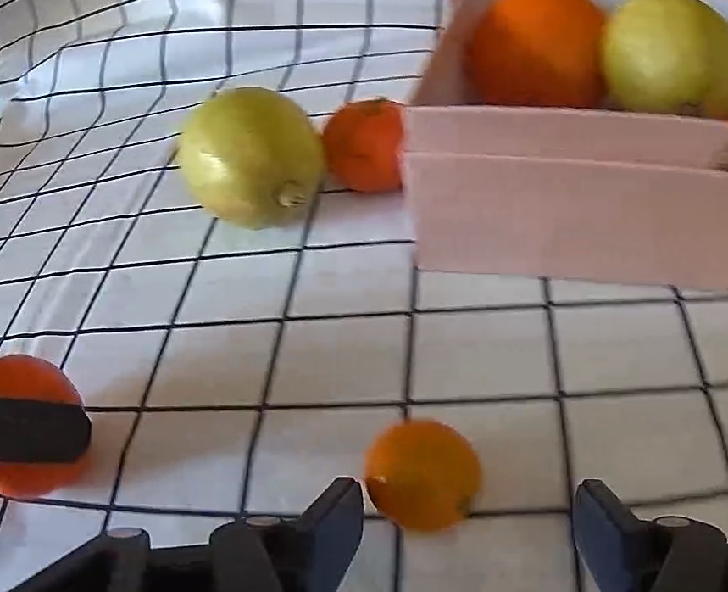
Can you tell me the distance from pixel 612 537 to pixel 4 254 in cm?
33.9

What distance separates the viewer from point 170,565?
0.085m

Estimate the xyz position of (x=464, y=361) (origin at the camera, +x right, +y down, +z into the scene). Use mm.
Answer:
(33, 22, 205)

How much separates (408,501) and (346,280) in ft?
0.351

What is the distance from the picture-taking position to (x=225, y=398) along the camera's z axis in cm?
21.3

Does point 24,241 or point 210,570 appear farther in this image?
point 24,241

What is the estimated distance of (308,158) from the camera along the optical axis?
0.819 feet

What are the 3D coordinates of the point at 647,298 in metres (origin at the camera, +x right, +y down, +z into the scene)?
(0.101, 0.000, 0.210)

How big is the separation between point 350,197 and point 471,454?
0.499 ft

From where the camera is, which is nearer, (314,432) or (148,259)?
(314,432)

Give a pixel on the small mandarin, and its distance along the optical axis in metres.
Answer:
[423,473], 0.154 metres

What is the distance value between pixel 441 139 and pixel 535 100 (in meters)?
0.090

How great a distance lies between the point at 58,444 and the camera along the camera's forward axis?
170mm

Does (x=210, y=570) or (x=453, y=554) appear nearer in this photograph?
(x=210, y=570)

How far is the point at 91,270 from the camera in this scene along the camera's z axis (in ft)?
0.935

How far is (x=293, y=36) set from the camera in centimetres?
41.3

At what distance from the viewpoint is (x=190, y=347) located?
23.4cm

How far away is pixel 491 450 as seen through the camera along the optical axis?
17.9cm
